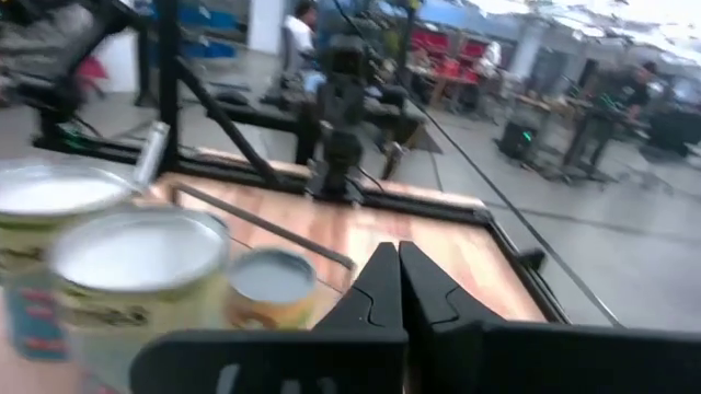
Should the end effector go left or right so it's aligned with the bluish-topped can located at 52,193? left
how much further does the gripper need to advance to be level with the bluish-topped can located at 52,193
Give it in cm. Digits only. 7.5
